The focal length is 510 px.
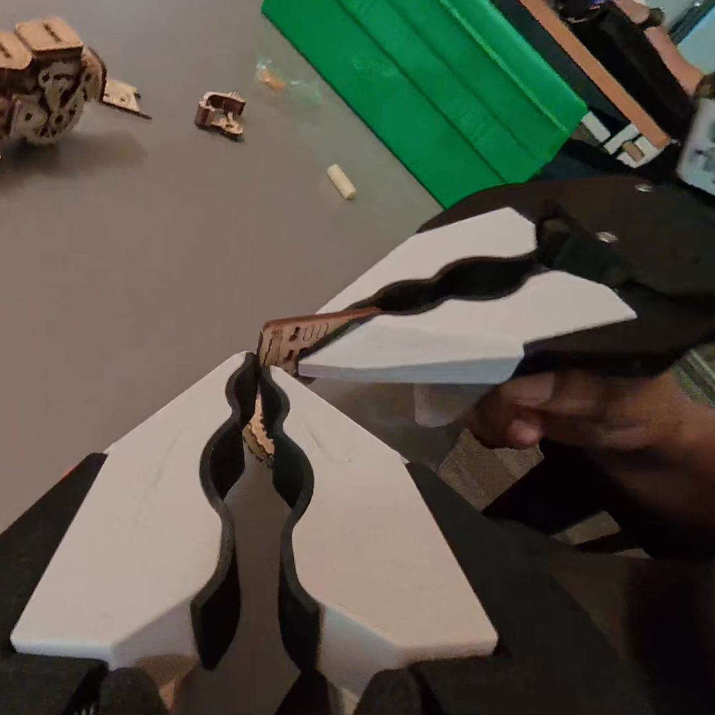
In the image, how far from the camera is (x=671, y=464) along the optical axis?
0.987 ft

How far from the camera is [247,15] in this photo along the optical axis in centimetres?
46.8

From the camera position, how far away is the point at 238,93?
380 millimetres

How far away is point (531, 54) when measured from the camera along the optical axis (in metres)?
0.613

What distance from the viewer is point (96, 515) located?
74 mm

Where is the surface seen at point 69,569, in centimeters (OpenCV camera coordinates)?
(-4.2, 3.1, 6.4)

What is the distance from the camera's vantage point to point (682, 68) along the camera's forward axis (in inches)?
67.17

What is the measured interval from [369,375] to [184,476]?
8.3cm

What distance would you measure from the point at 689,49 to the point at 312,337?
5.932 m

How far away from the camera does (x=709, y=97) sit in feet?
0.658

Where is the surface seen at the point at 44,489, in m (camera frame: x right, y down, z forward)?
(-0.101, 0.042, 0.144)

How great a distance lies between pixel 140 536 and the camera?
0.072m

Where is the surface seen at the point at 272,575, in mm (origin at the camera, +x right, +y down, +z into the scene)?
(-34, 82, 181)

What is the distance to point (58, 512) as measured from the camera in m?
0.073
